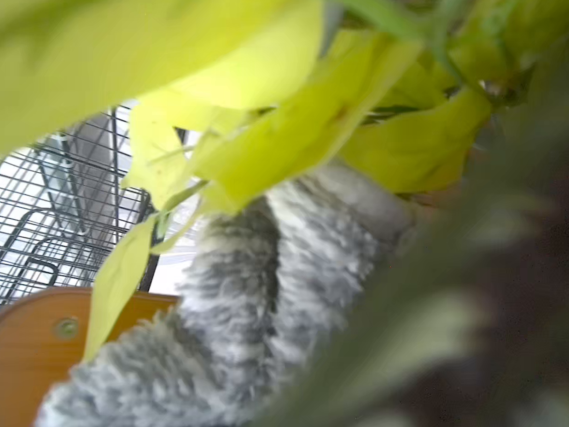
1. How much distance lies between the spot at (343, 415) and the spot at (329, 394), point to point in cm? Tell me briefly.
0.5 cm or so.
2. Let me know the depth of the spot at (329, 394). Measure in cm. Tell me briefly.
I'd say 7.2 cm.
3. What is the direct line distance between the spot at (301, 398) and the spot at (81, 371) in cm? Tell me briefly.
Best guess: 5.8 cm.
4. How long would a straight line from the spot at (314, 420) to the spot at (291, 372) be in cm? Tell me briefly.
1.3 cm
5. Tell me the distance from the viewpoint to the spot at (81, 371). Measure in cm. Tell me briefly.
I'd say 8.3 cm.
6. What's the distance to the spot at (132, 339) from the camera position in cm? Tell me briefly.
I'd say 8.4 cm.
